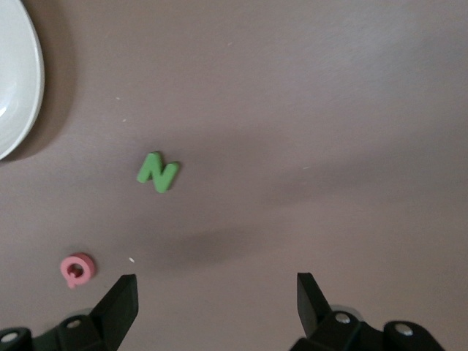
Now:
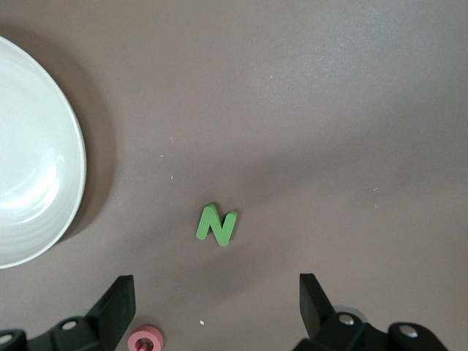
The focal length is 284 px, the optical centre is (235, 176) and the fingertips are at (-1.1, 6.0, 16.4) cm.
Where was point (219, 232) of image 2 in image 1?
[158, 179]
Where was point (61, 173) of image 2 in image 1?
[21, 95]
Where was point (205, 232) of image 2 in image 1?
[146, 177]
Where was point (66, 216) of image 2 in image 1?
[16, 136]
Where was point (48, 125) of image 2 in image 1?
[12, 45]
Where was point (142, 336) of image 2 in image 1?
[74, 262]
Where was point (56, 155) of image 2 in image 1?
[18, 77]
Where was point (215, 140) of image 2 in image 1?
[170, 93]
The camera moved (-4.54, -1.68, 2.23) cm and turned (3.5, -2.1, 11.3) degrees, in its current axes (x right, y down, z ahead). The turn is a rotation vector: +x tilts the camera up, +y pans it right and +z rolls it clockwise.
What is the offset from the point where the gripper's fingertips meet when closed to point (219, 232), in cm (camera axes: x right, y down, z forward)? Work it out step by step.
In image 1: (158, 179)
Lens distortion: small
Without the rotation = (158, 179) rotated by (-3.5, 2.1, -11.3) degrees = (172, 210)
Shift in x = 172 - 219 = -47 px
Pixels from centre = 172 - 235 = -63 px
Depth = (focal length × move right - pixels from centre × move ahead) / shift = (284 × (-4.54) - (-63) × 2.23) / (-47) = (-1289.36 - (-140.49)) / (-47) = -1148.87 / (-47) = 24.4 cm
Right of the camera = (x - centre x) × depth / focal length = (219 - 235) × 24.4 / 284 = -1.4 cm
Down from the camera = (y - centre y) × depth / focal length = (232 - 176) × 24.4 / 284 = 4.8 cm
From the fingertips = (right, down, depth) - fingertips = (-1.4, 4.8, 24.4) - (-1.1, 6.0, 16.4) = (-0.3, -1.2, 8.0) cm
Would closing now pinch that exact spot? no
